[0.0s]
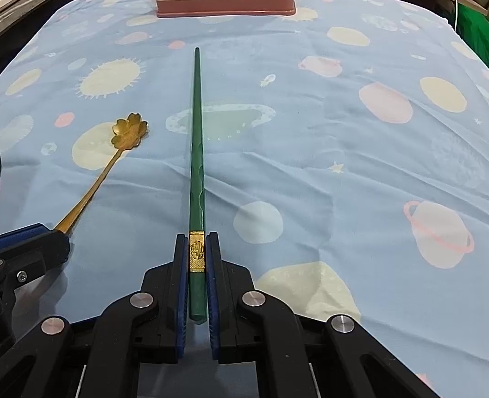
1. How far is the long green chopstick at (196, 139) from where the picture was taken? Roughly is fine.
17 centimetres
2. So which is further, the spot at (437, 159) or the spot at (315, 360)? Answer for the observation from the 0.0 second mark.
the spot at (437, 159)
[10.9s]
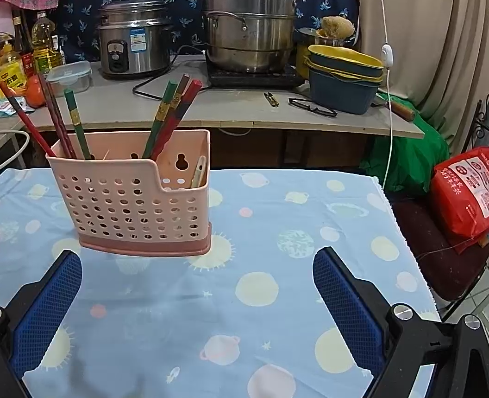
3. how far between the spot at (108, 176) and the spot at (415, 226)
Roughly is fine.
90 centimetres
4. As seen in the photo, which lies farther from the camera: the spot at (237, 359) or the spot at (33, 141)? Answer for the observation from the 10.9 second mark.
the spot at (33, 141)
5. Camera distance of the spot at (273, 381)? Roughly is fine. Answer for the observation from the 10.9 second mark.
24 centimetres
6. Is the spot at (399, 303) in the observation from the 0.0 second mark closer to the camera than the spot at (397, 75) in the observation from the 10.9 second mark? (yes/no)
yes
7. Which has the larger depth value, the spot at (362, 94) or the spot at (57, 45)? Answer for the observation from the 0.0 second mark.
the spot at (57, 45)
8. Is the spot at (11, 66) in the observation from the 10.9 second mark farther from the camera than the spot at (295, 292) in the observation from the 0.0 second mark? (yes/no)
yes
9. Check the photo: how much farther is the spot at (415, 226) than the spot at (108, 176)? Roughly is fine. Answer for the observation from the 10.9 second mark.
55 centimetres
